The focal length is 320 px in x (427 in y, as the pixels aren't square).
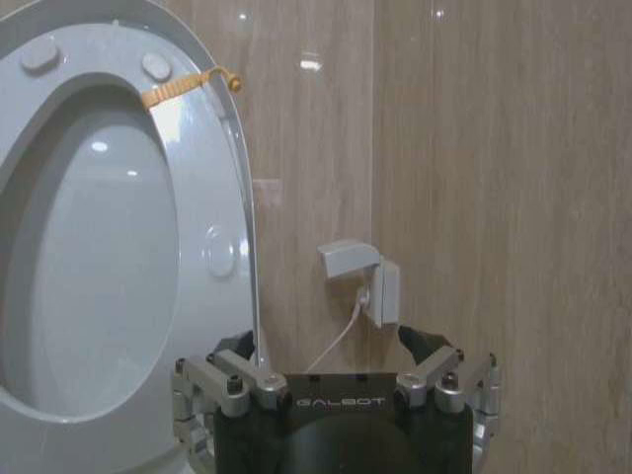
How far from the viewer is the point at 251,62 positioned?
28.07 inches

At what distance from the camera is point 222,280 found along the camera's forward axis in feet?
1.167

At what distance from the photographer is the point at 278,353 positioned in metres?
0.712

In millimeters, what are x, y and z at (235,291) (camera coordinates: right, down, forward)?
(-91, 39, 354)

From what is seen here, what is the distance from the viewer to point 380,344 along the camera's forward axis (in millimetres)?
711

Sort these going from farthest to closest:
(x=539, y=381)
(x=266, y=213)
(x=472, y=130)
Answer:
(x=266, y=213) → (x=472, y=130) → (x=539, y=381)

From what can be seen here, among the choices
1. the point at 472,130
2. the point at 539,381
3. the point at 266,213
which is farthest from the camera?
the point at 266,213

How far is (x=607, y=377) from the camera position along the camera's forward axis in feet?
0.910

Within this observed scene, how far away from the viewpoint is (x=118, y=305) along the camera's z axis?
40.3 cm

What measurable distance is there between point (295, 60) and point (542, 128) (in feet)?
1.751

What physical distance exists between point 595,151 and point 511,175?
0.097 meters

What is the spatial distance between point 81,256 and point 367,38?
0.674 meters

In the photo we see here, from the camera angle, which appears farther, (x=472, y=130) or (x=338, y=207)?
(x=338, y=207)

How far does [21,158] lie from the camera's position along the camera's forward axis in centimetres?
38.1

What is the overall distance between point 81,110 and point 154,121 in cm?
10.7

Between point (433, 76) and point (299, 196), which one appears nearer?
point (433, 76)

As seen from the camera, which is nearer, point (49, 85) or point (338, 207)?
point (49, 85)

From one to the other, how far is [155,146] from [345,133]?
43.5cm

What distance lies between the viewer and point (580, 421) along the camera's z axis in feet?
0.982

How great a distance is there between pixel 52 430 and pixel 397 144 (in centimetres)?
63.5

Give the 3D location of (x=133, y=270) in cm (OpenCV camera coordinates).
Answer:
(-23.6, 2.5, 41.1)

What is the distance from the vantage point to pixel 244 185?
407 mm

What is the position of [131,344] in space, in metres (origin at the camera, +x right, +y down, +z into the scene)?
(-0.232, 0.093, 0.398)
